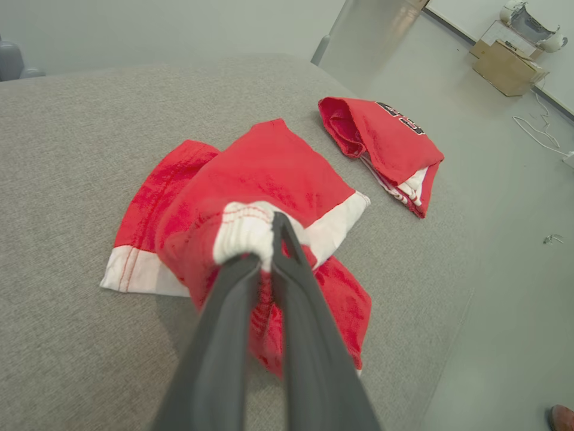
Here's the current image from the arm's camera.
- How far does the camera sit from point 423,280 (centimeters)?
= 34.1
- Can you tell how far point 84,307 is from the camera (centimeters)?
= 17.1
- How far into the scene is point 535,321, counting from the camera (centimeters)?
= 106.1
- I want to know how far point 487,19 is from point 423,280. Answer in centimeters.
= 373.1
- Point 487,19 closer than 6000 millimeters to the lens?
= yes
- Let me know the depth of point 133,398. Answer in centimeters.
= 16.0
